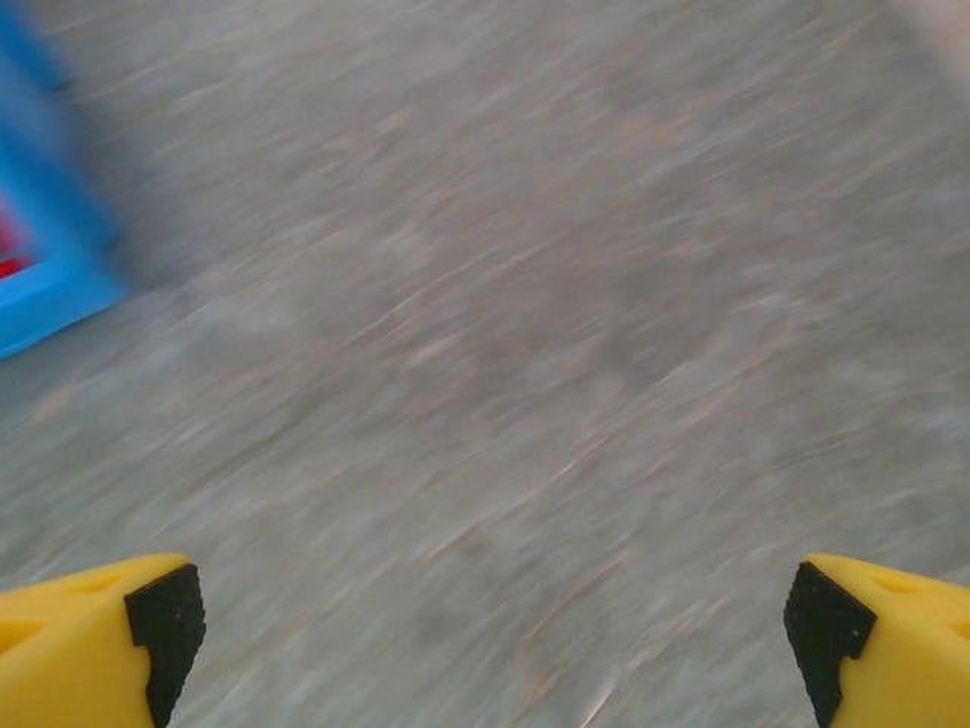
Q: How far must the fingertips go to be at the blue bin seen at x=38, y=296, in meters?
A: 0.289
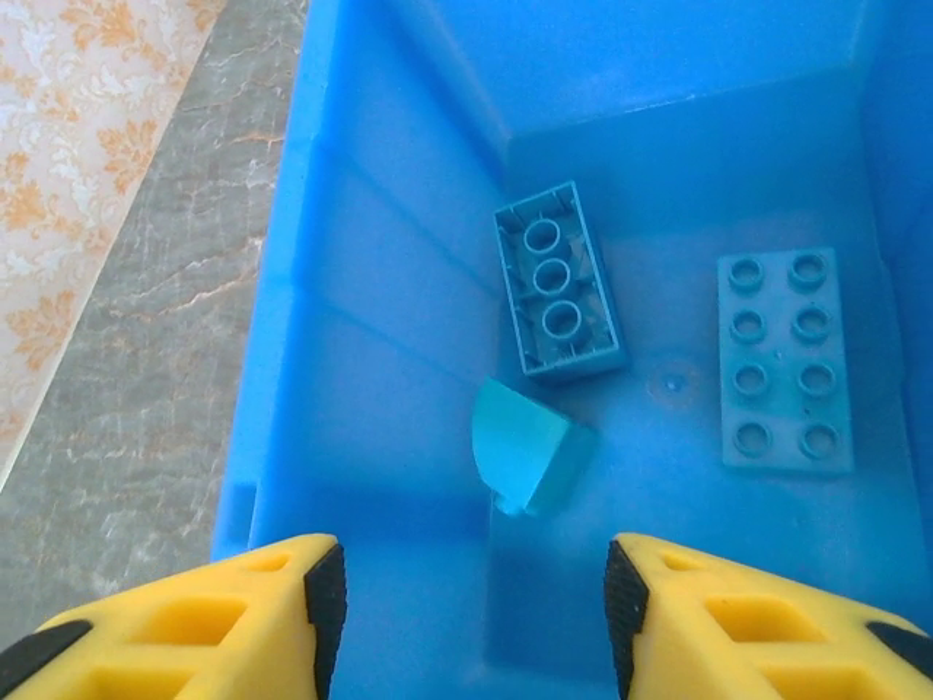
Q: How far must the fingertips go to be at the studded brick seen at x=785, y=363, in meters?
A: 0.111
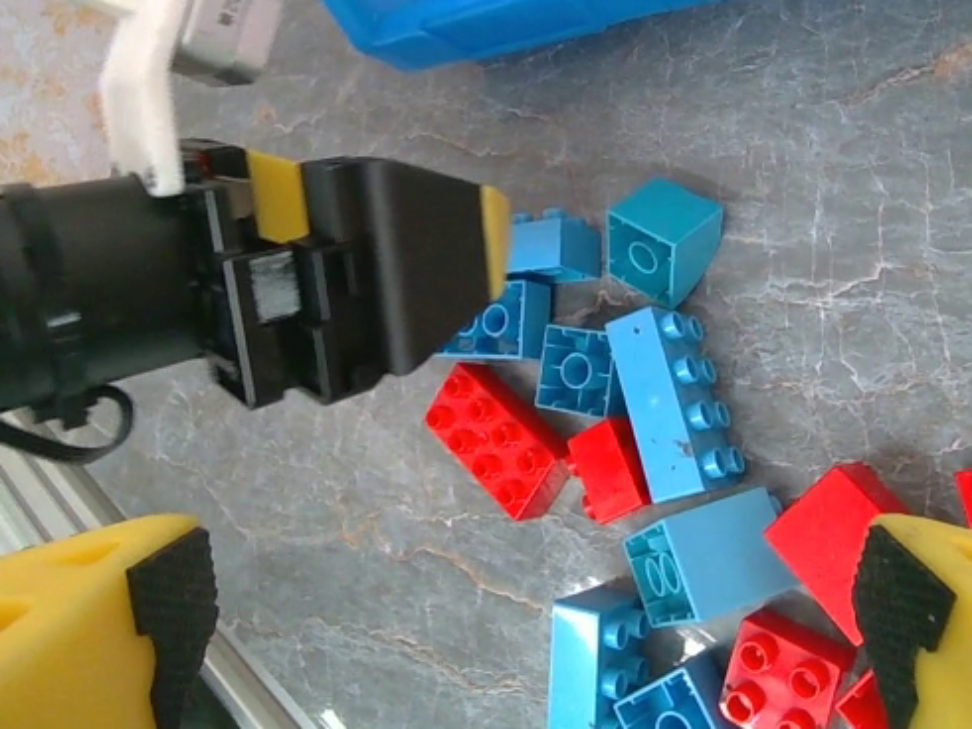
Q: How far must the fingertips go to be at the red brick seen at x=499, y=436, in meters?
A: 0.220
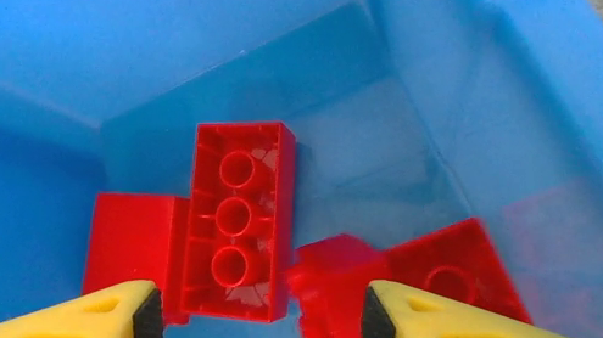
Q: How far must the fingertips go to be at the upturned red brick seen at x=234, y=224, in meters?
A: 0.065
